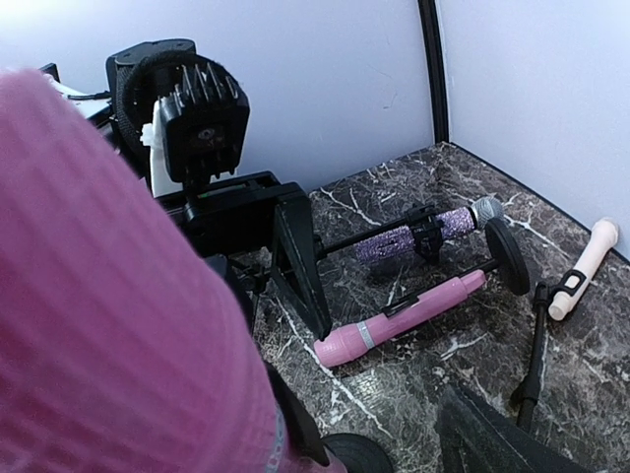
Operator: Given the spot at <292, 199> and the spot at <393, 423>, return the one closer to the camera.
Robot: The spot at <292, 199>.
Operator: As seen in the photo, which lies farther from the camera: the spot at <495, 168> or the spot at <571, 190>?
Robot: The spot at <495, 168>.
Operator: how far away is the spot at <459, 43> from the camera in this shot
Robot: 611 millimetres.
Operator: I'm trying to tell which is farther from the camera, the spot at <229, 141> or the spot at <244, 236>.
Robot: The spot at <244, 236>.
Operator: How far do you reckon the spot at <244, 236> is from the spot at <292, 199>?
Robot: 38 millimetres.
